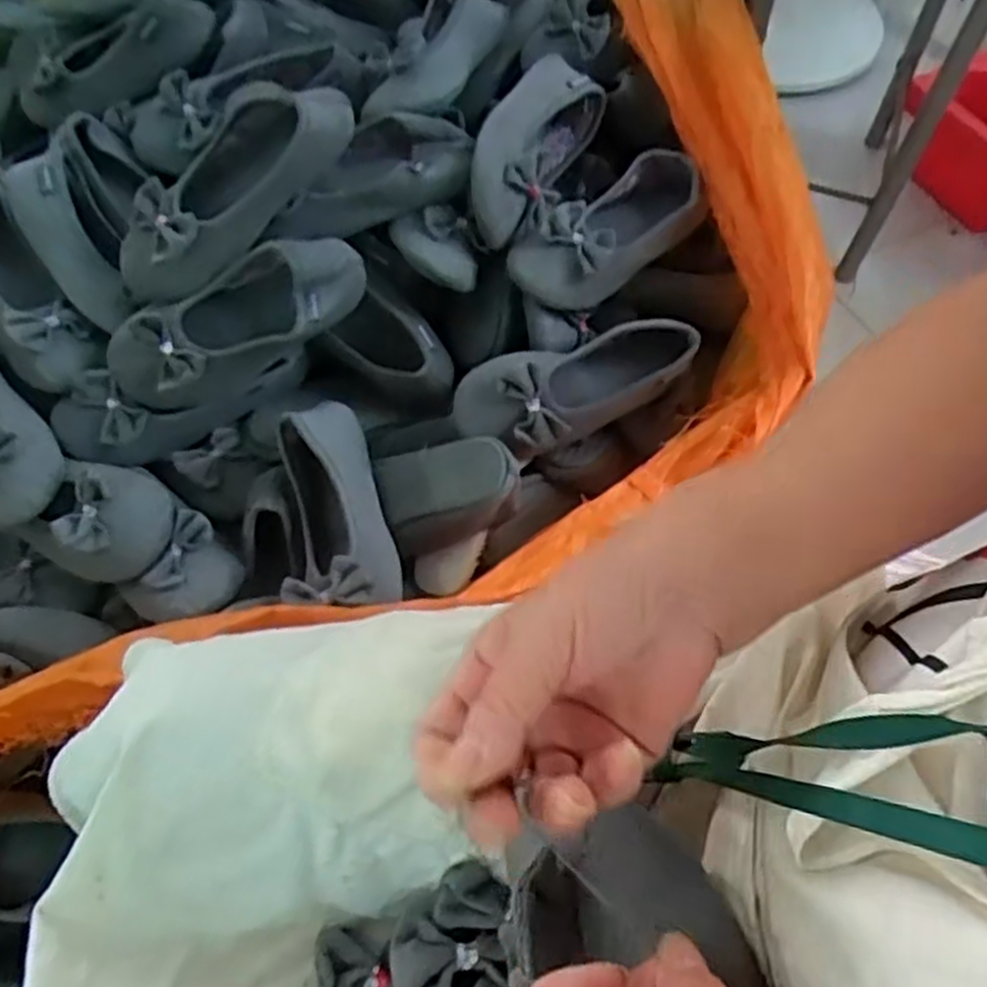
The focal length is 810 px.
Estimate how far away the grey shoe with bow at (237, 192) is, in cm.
72.4
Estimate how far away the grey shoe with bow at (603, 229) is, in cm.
81.2
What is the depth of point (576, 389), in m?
0.72
